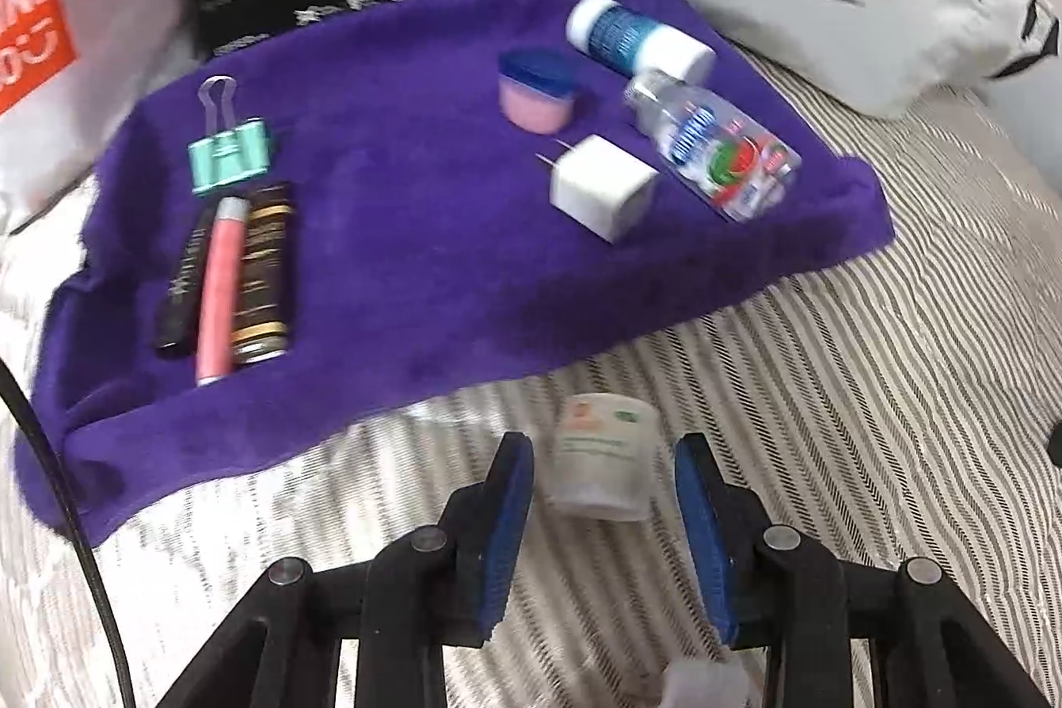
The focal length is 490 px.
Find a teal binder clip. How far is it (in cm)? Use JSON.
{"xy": [230, 157], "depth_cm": 16.9}
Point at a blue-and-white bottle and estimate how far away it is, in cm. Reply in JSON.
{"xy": [636, 35], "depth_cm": 21.4}
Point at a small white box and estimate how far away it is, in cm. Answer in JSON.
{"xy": [604, 466], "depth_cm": 12.2}
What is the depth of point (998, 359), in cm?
19.2
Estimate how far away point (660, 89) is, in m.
0.194
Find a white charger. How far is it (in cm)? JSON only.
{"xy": [604, 185], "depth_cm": 16.6}
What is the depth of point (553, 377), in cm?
16.0
